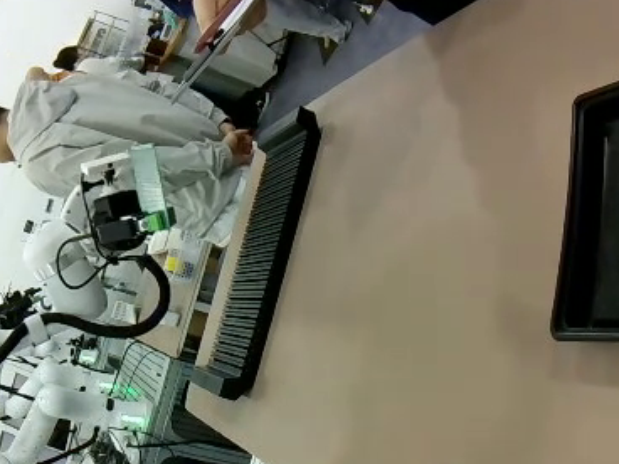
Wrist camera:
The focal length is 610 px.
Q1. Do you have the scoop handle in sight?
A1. Nope.

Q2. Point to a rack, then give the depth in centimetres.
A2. <263, 247>, 98.8 cm

